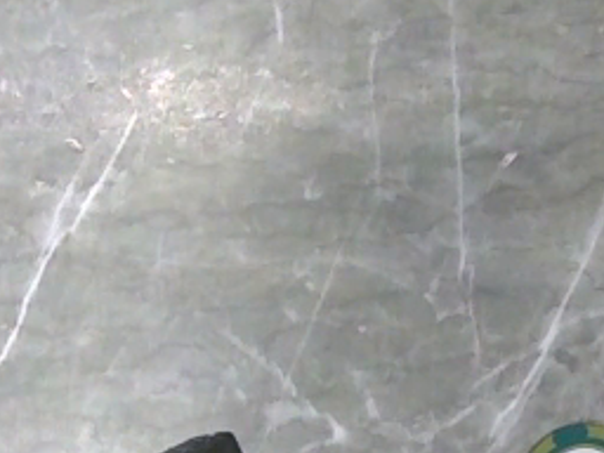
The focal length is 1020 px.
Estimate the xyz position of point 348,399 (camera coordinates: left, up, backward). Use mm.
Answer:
(-13, -50, -297)

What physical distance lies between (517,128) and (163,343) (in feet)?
0.378

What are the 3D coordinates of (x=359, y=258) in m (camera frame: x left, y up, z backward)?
(-0.017, -0.009, -0.294)

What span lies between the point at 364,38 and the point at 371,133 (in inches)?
1.00

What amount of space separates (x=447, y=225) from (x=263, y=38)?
0.229 ft

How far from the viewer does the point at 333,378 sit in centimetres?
29.6

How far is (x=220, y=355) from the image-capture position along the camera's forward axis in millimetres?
296

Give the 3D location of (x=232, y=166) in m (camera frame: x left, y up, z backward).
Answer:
(0.017, 0.016, -0.293)

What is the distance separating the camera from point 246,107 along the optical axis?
0.292 metres

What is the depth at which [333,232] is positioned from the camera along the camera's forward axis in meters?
0.294

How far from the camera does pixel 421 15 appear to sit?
0.290 metres

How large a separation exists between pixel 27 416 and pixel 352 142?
0.115 metres

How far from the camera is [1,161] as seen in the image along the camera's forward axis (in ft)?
0.962

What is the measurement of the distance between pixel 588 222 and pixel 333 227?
0.074 meters

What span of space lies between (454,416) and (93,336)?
0.102m

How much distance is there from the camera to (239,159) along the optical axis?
11.53 inches

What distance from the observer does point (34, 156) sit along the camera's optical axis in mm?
293

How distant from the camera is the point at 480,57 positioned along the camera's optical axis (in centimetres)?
29.0
